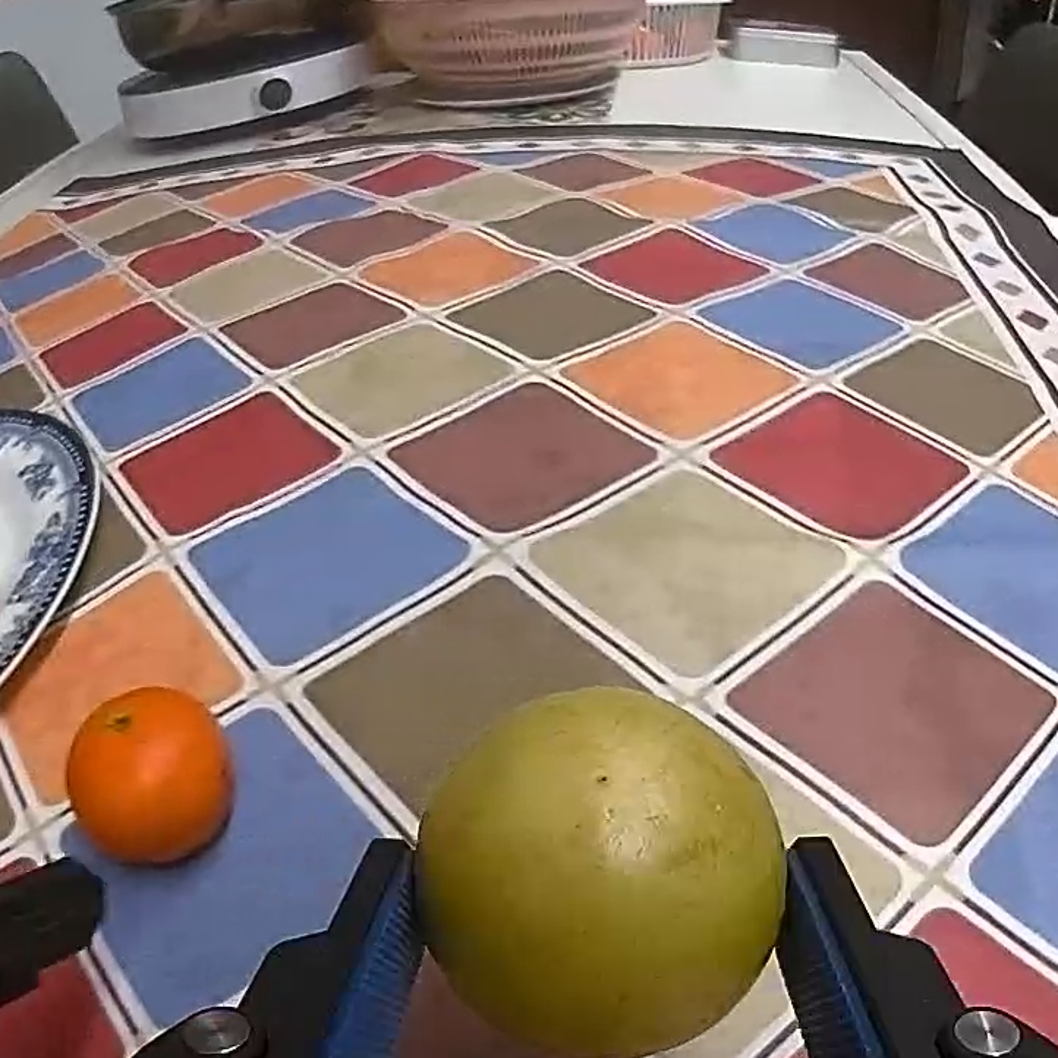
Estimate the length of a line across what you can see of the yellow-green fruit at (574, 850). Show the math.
True size ~ 4.4 cm
Endpoints: (469, 751), (736, 1004)
Size in pixels = sqrt((736 - 469)**2 + (1004 - 751)**2) = 368 px
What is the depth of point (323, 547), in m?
0.265
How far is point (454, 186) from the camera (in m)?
0.501
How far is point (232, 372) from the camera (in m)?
0.345
